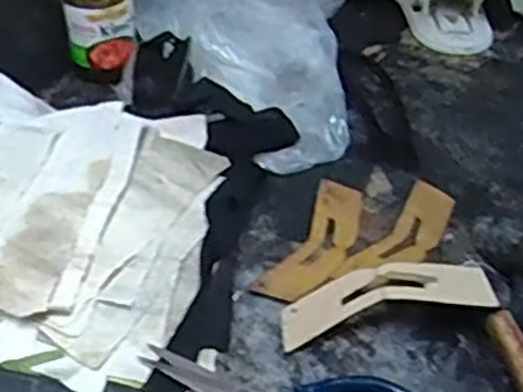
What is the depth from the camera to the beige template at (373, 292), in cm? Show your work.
Edges: (280, 320), (487, 276)
Actual size parallel to the image plane: about 14.4 cm
Size in pixels = sqrt((487 - 280)^2 + (320 - 276)^2) = 212 px
Focal length: about 770 px
Distance = focal length * actual size / size in pixels = 770 * 14.4 / 212 = 52.3 cm
